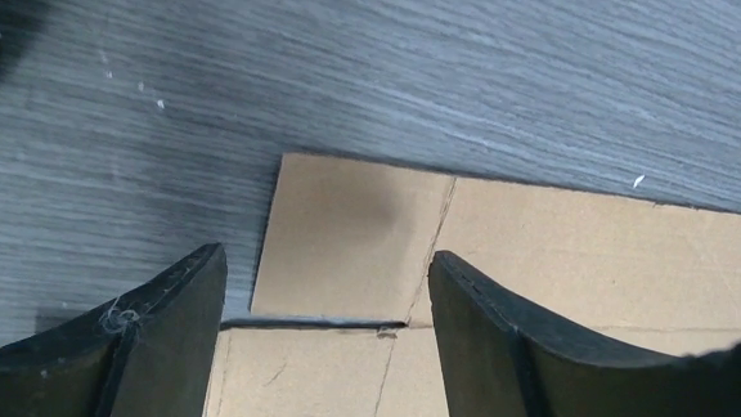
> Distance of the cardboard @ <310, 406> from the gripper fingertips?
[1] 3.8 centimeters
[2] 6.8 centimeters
[2]
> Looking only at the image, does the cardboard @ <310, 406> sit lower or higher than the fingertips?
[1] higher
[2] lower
[2]
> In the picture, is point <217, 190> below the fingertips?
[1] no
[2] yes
[1]
